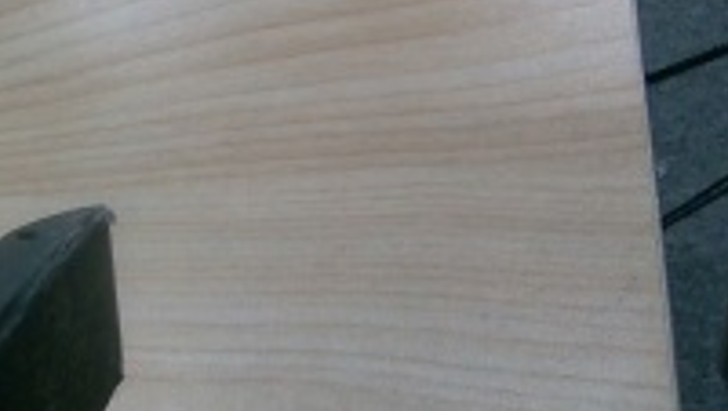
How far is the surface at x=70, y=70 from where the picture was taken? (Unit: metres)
0.181 m
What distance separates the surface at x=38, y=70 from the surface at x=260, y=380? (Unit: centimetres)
10.2 cm
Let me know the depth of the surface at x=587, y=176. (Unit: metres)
0.133 m
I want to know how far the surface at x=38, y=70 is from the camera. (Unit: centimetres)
18.4 cm
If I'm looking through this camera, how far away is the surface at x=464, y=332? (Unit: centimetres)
12.3 cm
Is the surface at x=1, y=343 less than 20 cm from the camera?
Yes
